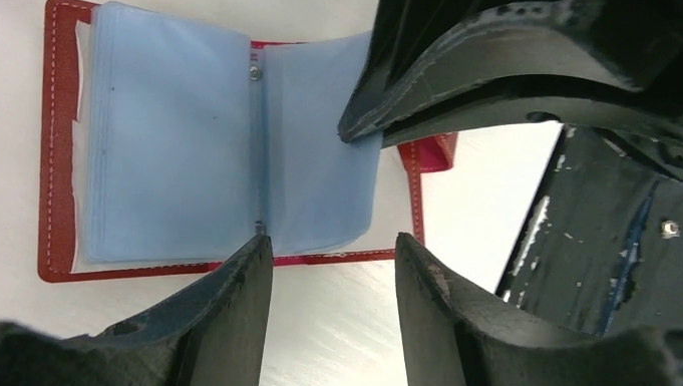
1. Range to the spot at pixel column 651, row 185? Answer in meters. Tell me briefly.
I'd say 0.252 m.
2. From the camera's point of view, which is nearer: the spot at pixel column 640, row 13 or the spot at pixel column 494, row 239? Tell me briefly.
The spot at pixel column 640, row 13 is the nearer one.
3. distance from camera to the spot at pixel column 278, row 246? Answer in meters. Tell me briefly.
Close to 0.180 m.
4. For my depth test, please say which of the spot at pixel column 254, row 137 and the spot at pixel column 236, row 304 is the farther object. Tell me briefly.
The spot at pixel column 254, row 137.
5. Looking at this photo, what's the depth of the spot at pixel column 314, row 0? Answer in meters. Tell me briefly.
Approximately 0.215 m.
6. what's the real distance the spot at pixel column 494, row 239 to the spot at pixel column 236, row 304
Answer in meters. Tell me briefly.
Looks like 0.167 m.
